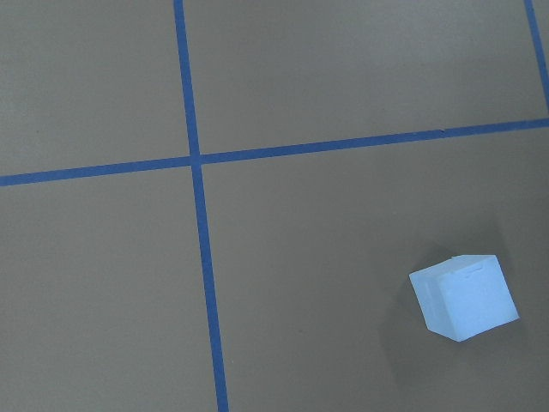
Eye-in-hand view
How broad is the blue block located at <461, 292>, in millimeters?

82 mm

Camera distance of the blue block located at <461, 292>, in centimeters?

35.5 cm

